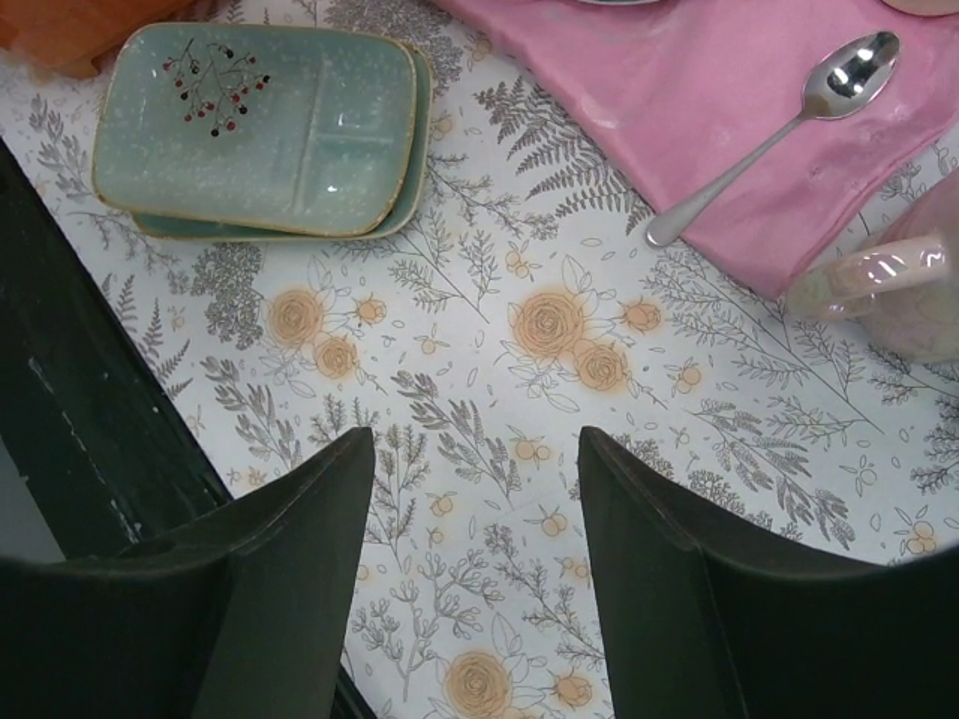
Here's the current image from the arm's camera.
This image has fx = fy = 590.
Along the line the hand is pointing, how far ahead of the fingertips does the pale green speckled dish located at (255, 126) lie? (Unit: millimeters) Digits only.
294

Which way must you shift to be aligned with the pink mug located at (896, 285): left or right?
right

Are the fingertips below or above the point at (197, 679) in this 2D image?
above

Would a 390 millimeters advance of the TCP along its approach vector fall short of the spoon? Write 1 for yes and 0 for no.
0

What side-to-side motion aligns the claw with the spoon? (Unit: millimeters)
202 to the right

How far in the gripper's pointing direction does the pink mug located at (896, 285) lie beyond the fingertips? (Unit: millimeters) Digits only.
98

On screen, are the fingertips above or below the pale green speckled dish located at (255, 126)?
below

